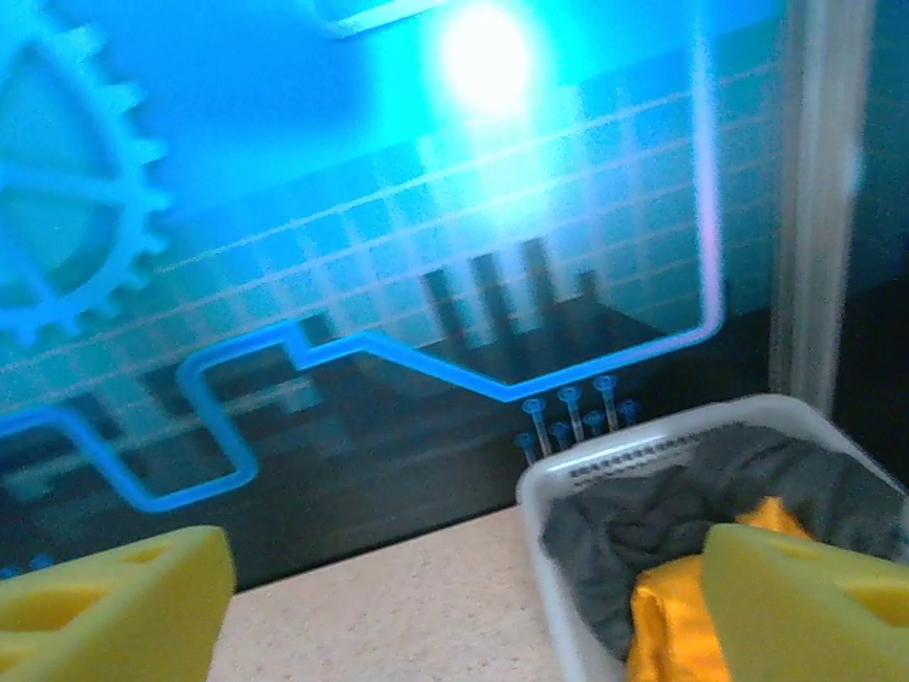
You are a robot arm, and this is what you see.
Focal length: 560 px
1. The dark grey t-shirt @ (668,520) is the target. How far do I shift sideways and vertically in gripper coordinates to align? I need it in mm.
It's 172 mm right and 258 mm down.
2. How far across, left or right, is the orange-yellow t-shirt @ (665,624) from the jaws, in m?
Probably 0.146 m right.
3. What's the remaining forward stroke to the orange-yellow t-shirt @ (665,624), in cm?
Still 19.7 cm.
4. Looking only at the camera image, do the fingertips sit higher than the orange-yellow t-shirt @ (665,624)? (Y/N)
Y.
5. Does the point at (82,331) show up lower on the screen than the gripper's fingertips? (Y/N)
N.
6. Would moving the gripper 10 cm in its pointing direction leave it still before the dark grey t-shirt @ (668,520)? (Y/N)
Y
